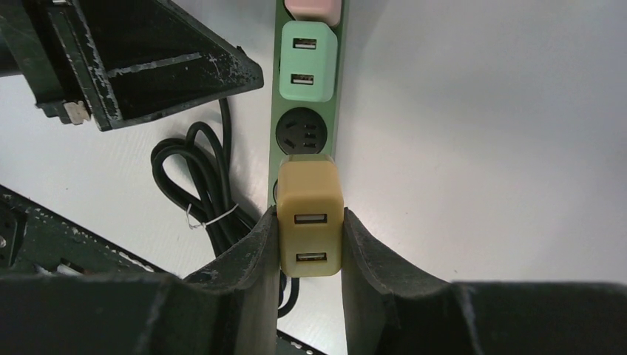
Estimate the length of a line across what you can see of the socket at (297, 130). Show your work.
Real span ~ 3.6 cm
Opposite edges: (276, 130), (326, 130)
Span in pixels = 326 - 276 = 50 px
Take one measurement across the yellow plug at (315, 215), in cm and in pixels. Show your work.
Real span ~ 2.6 cm
Opposite edges: (277, 215), (343, 215)
Span in pixels = 343 - 277 = 66 px
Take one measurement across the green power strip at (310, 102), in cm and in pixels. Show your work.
Real span ~ 4.7 cm
Opposite edges: (272, 101), (339, 104)
Span in pixels = sqrt((339 - 272)**2 + (104 - 101)**2) = 67 px
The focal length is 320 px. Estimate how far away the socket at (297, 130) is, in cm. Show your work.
Distance = focal length * real span / span in pixels = 320 * 3.6 / 50 = 23.0 cm
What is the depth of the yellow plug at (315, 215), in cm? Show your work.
Distance = focal length * real span / span in pixels = 320 * 2.6 / 66 = 12.6 cm
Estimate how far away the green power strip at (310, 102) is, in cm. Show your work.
Distance = focal length * real span / span in pixels = 320 * 4.7 / 67 = 22.4 cm
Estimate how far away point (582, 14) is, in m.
0.206
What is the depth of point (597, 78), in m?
0.214
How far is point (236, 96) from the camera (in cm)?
25.4
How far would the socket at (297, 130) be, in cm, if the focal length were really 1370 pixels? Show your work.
Distance = focal length * real span / span in pixels = 1370 * 3.6 / 50 = 98.6 cm
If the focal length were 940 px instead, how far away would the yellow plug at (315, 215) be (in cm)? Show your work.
Distance = focal length * real span / span in pixels = 940 * 2.6 / 66 = 37.0 cm
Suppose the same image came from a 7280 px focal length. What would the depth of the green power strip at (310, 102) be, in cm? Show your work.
Distance = focal length * real span / span in pixels = 7280 * 4.7 / 67 = 510.7 cm
